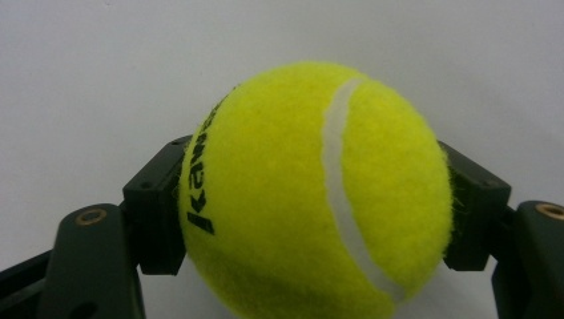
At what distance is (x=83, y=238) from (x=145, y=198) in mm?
15

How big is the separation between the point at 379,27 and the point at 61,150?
142 mm

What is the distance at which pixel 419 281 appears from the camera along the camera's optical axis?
6.4cm

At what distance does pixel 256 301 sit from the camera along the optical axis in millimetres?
62

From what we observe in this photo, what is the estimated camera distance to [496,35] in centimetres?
12.3

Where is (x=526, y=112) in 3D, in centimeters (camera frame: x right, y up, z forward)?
(9.9, 1.9, 11.7)

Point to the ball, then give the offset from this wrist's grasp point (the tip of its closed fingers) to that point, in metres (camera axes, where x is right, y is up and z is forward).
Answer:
(317,193), offset (-0.002, 0.000, -0.056)

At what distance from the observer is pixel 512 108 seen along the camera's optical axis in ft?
0.384

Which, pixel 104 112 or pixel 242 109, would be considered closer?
pixel 242 109

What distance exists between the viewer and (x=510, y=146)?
114mm

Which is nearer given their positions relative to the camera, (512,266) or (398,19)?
(512,266)

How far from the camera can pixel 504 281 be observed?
6.8 cm

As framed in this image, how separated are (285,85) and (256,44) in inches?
2.62

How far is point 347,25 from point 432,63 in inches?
1.55

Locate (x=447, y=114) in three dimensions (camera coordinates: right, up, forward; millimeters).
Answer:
(67, 18, 117)

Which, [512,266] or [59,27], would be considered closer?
[512,266]

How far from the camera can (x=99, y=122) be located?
11.8cm

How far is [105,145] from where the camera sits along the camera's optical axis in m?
0.116
